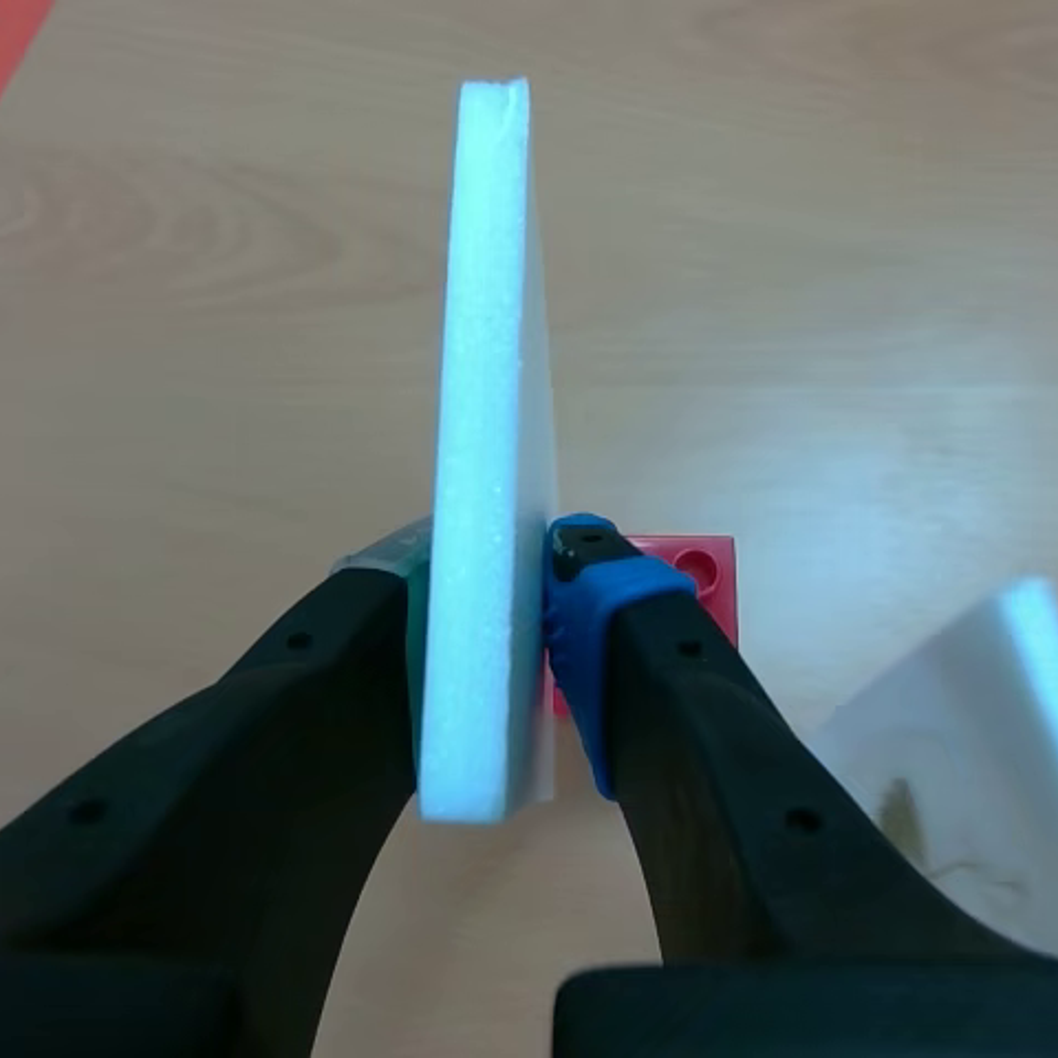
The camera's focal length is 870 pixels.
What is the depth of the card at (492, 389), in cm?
9.6
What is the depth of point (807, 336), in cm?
22.3
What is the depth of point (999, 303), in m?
0.226
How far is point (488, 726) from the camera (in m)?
0.088
